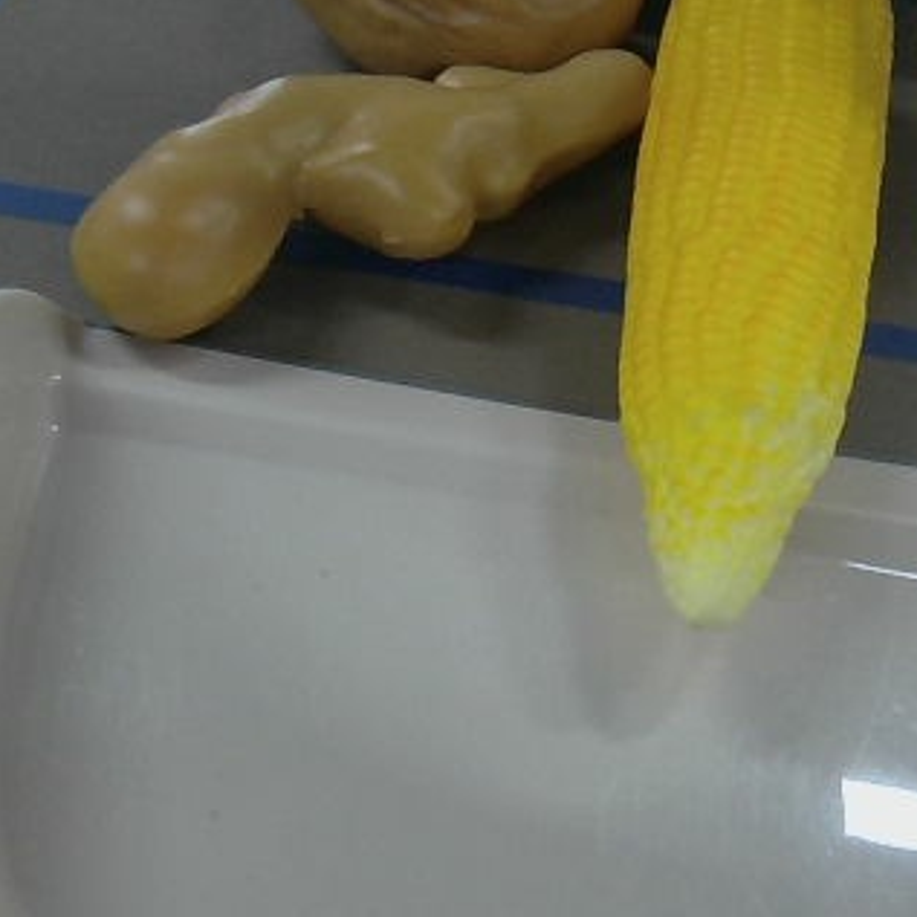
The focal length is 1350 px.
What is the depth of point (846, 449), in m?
0.276
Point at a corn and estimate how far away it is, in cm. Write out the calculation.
Position in the image: (753, 229)
Endpoints: (632, 242), (868, 266)
Span in the image = √((868 - 632)² + (266 - 242)²) = 237 px
True span ≈ 4.4 cm
Depth = focal length × true span / span in the image = 1350 × 4.4 / 237 = 25.1 cm
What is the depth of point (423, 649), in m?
0.245
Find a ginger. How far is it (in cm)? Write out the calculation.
Position in the image: (400, 160)
Endpoints: (74, 256), (648, 75)
Span in the image = √((648 - 74)² + (256 - 75)²) = 602 px
True span ≈ 13.2 cm
Depth = focal length × true span / span in the image = 1350 × 13.2 / 602 = 29.6 cm
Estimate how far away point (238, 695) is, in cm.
23.8
